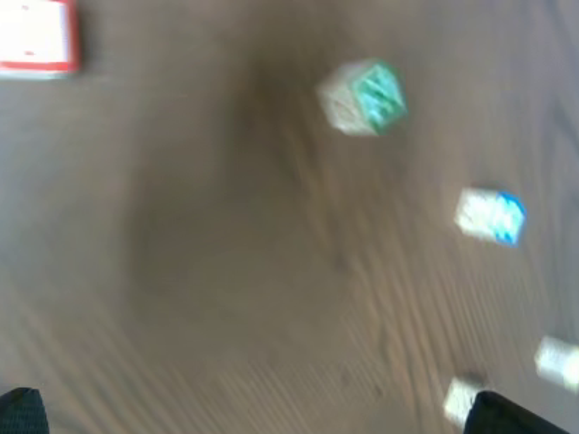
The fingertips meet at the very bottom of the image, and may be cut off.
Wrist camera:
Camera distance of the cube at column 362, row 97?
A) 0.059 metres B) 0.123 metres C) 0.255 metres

C

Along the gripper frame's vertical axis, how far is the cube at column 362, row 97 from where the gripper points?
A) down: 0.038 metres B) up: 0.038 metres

B

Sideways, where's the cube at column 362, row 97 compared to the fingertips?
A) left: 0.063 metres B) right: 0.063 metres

B

